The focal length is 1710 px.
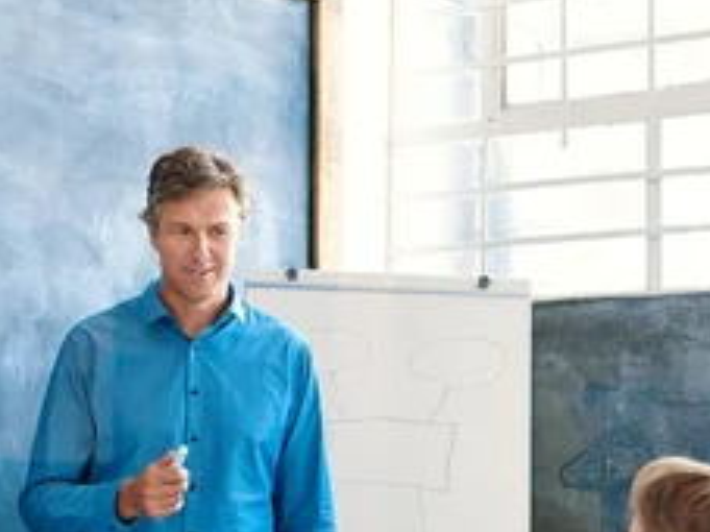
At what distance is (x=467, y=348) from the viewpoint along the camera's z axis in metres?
4.27

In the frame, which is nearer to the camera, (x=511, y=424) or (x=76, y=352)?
(x=76, y=352)

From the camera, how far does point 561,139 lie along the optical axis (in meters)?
4.96

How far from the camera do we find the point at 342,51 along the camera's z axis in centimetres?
482

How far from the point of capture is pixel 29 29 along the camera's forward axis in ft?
12.9

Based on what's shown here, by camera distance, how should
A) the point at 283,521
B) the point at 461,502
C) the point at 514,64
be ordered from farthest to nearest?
the point at 514,64 → the point at 461,502 → the point at 283,521

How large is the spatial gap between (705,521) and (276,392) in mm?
1707

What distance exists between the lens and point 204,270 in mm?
3416

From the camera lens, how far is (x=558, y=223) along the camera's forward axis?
4.92 meters

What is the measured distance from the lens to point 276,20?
461cm

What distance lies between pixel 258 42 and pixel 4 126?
35.8 inches

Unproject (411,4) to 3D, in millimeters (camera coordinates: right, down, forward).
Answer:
(169, -771, 5106)

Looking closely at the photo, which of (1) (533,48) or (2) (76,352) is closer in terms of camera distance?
(2) (76,352)

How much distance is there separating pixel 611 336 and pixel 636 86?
2.62 ft

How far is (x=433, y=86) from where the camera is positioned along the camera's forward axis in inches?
202

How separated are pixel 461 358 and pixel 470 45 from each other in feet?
4.13

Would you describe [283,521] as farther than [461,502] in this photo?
No

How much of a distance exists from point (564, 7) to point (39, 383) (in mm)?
2022

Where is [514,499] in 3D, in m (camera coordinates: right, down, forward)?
(0.40, 0.58, 4.21)

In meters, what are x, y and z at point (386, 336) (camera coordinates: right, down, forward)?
(0.08, 0.18, 4.25)

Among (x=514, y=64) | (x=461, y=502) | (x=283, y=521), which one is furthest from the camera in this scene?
(x=514, y=64)

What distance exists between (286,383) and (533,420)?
1282mm

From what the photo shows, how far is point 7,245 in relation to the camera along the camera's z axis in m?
3.82
